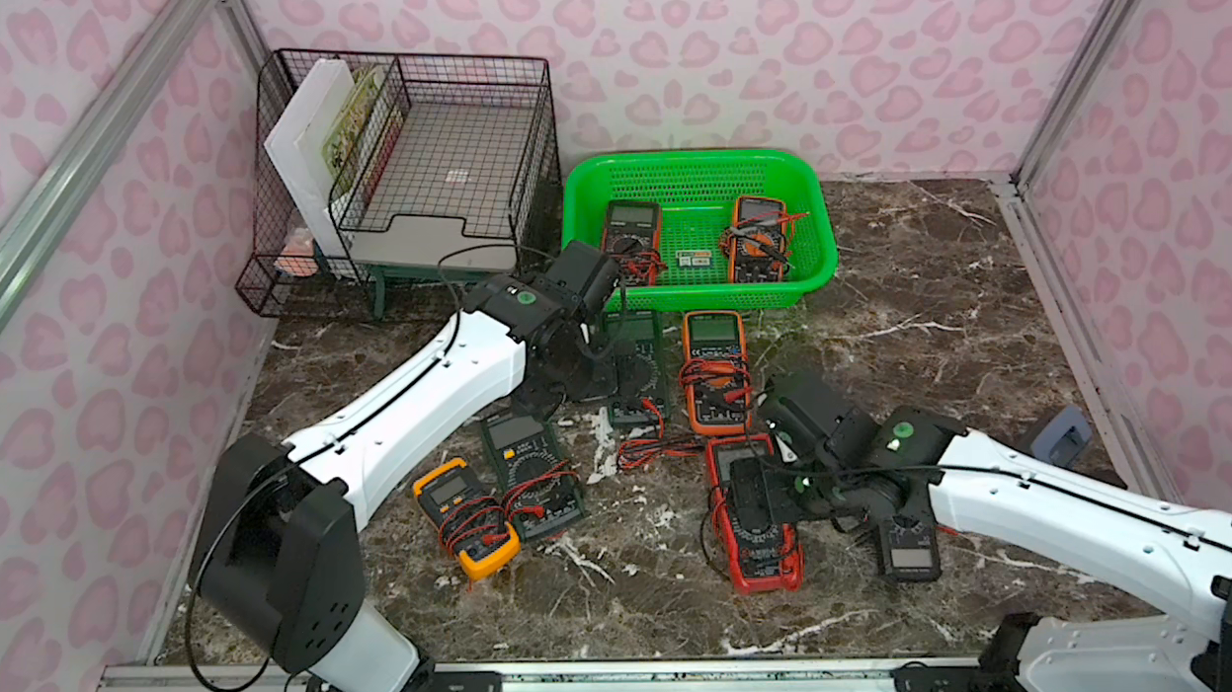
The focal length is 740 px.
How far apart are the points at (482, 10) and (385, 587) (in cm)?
74.6
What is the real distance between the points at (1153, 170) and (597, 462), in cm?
82.7
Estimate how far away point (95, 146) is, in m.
0.72
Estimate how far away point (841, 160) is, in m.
1.25
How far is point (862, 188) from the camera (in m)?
1.23
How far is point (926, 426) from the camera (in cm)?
58.7
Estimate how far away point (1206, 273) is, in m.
0.90
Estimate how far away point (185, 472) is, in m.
0.93
